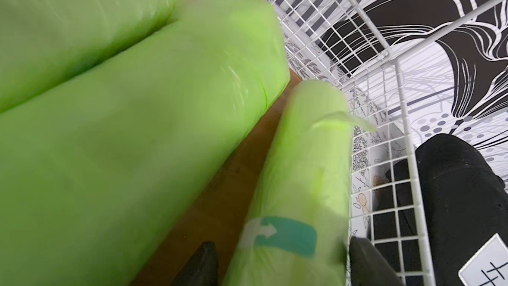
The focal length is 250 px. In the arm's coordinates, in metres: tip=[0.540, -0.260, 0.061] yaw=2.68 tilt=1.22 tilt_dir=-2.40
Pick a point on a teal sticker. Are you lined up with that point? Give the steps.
Teal sticker: pixel (286, 236)
Where the gripper would land, going straight down: (282, 249)
Offset right in the image ~ -0.011 m
Offset up in the image ~ 0.001 m
Image right, in the arm's axes = (cos(yaw), sin(yaw)) = (cos(2.68), sin(2.68)) = (-0.895, 0.445)
Image up, in the arm's axes = (-sin(yaw), cos(yaw)) = (-0.445, -0.895)
Move = offset right * image right + offset up * image up = -0.011 * (-0.895, 0.445) + 0.001 * (-0.445, -0.895) = (0.009, -0.006) m
Target = tip + move = (0.540, -0.260) + (0.009, -0.006) = (0.549, -0.266) m
Length of the move = sqrt(0.009**2 + (-0.006)**2) = 0.011 m
Lined up (within 0.02 m)? 0.011 < 0.02, so yes
